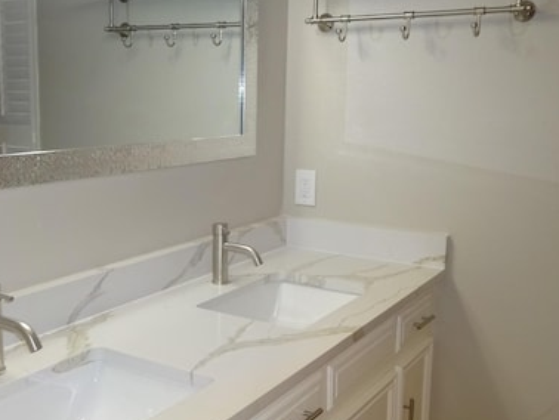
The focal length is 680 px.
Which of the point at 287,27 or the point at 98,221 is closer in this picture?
the point at 98,221

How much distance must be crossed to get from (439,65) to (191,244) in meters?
0.93

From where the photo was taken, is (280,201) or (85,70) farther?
(280,201)

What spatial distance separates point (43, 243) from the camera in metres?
1.49

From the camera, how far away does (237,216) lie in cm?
217

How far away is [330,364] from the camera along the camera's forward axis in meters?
1.50

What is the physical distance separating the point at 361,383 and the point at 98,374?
0.67 meters

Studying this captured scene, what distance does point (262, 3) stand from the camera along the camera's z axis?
7.04 feet

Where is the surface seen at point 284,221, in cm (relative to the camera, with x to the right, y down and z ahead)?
(2, 4, 237)

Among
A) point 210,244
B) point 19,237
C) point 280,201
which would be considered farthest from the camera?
point 280,201

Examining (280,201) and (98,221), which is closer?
(98,221)

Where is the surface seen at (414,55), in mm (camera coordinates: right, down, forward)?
(418, -480, 2122)

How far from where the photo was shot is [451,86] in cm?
209

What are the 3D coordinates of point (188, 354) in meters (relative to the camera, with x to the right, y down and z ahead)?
(-0.19, 0.29, 1.38)

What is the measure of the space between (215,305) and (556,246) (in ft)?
3.34

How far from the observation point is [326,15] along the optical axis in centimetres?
220

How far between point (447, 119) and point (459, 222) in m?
0.32

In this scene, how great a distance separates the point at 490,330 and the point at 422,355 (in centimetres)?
24

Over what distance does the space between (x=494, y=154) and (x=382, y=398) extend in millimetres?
799

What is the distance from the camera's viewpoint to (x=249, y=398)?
1.19 m

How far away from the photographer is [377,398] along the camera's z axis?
1789mm

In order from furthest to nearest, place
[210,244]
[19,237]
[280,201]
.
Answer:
1. [280,201]
2. [210,244]
3. [19,237]

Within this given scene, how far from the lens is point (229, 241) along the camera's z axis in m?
2.05
